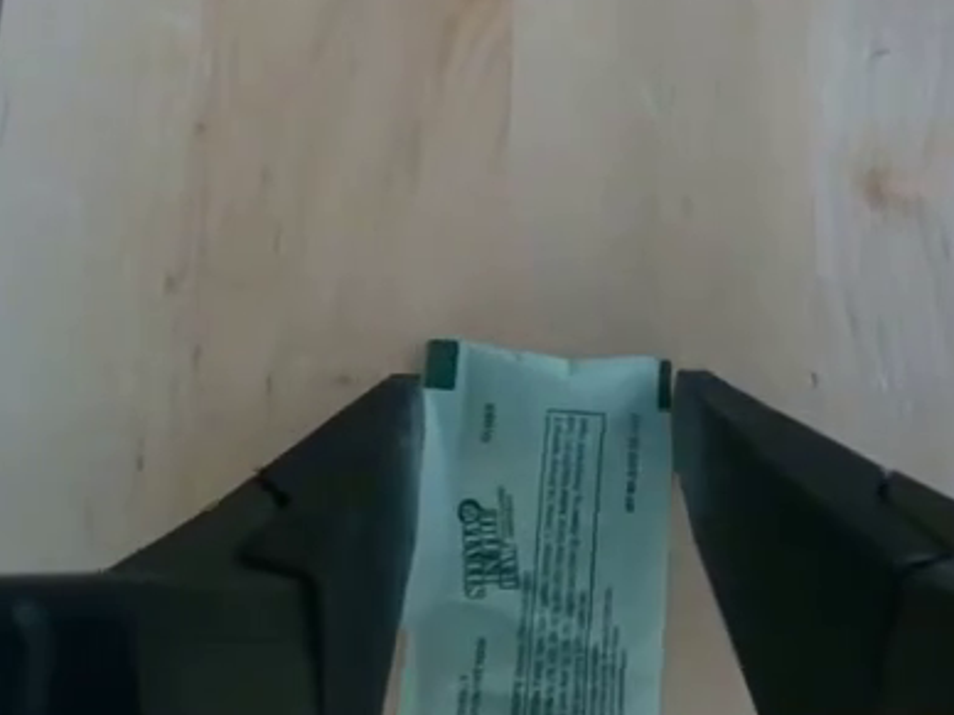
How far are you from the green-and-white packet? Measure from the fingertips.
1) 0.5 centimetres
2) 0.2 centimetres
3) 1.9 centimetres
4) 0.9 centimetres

3

